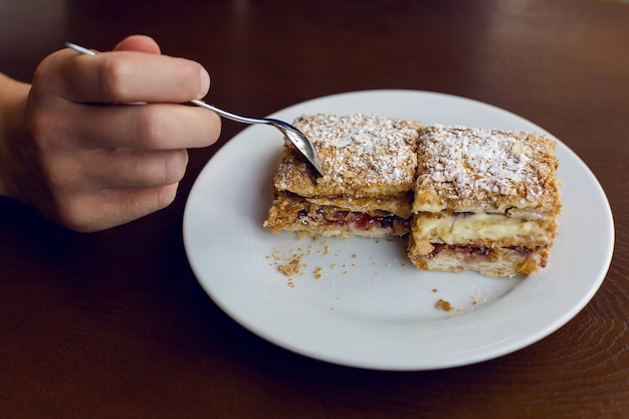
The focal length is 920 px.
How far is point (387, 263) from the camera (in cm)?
45.0
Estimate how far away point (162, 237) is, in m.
0.454
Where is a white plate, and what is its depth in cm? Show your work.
Pixel: (379, 271)
Edges: (186, 241), (602, 277)
Size in the image = sqrt((602 - 186)^2 + (277 - 241)^2) = 418 px
Real size: about 19.6 cm
Depth = focal length * real size / size in the image = 920 * 19.6 / 418 = 43.1 cm
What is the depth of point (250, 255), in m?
0.444
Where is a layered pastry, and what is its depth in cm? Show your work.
Pixel: (349, 178)
Edges: (264, 222), (415, 146)
Size in the image = sqrt((415 - 264)^2 + (222 - 146)^2) = 169 px
Real size: about 8.6 cm
Depth = focal length * real size / size in the image = 920 * 8.6 / 169 = 46.8 cm
